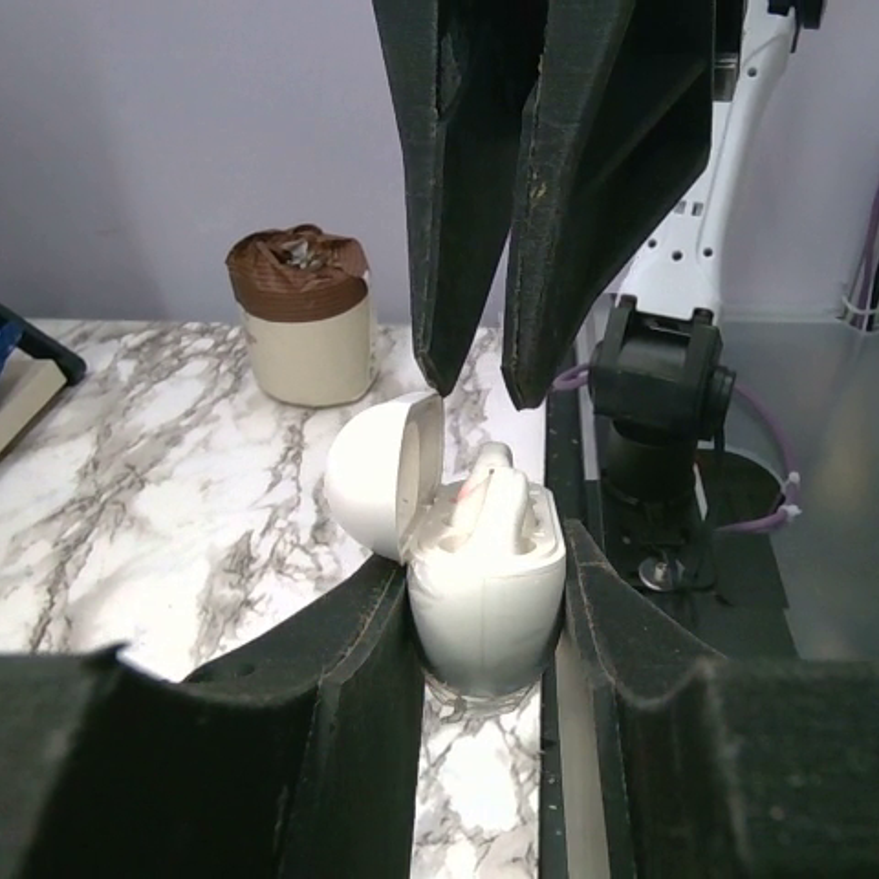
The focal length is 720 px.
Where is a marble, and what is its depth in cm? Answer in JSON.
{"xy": [156, 520], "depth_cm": 51.1}
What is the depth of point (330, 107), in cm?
65.4
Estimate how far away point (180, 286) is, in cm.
76.9
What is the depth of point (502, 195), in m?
0.153
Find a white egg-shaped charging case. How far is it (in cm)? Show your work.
Position in the image: (480, 541)
Endpoints: (377, 406), (544, 664)
Size in pixels = sqrt((544 - 377)^2 + (664 - 406)^2) = 307 px
Physical size ≈ 5.2 cm
Depth = focal length * physical size / size in pixels = 720 * 5.2 / 307 = 12.2 cm
